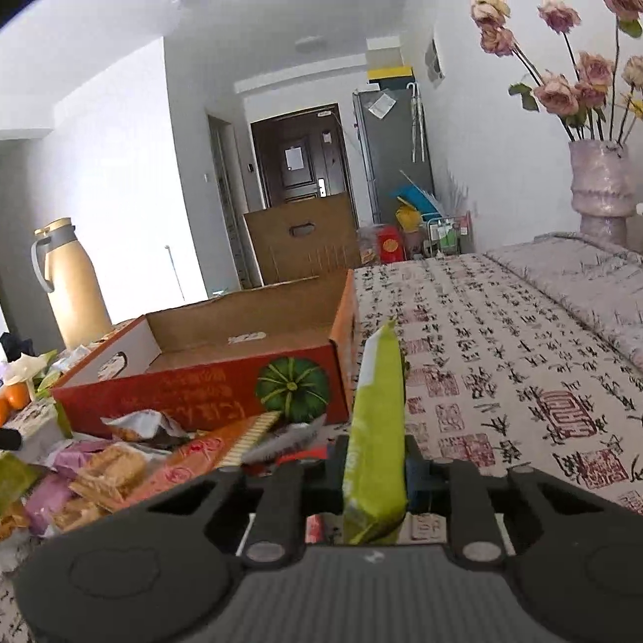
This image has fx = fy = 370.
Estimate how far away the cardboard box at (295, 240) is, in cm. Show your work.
Real size ≈ 36.9 cm
Endpoints: (253, 249), (355, 228)
Size in pixels = √((355 − 253)² + (249 − 228)²) = 104 px
Distance from the camera = focal length × real size / size in pixels = 370 × 36.9 / 104 = 131.3 cm
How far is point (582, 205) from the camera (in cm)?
58.0
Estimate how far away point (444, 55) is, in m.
1.558
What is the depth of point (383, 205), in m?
2.921
